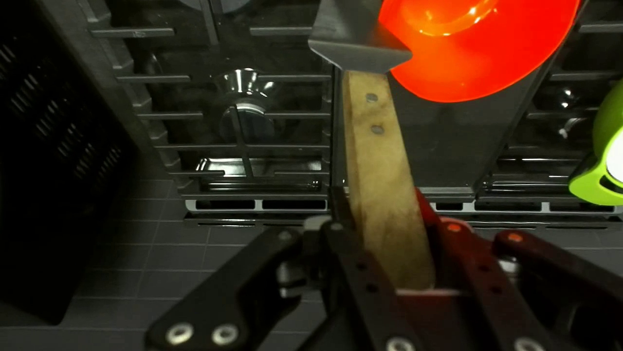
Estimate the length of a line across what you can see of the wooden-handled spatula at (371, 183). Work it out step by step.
Physical span ~ 2.9 cm
Edges: (348, 189), (410, 174)
Span in pixels = sqrt((410 - 348)**2 + (189 - 174)**2) = 64 px
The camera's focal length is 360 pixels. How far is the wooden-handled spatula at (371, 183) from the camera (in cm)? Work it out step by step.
Distance from the camera = focal length * physical span / span in pixels = 360 * 2.9 / 64 = 16.3 cm
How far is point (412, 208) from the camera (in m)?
0.15
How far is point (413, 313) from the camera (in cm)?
8.8
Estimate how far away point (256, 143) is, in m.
0.50
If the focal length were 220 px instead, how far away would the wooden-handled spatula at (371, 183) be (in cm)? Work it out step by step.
Distance from the camera = focal length * physical span / span in pixels = 220 * 2.9 / 64 = 10.0 cm
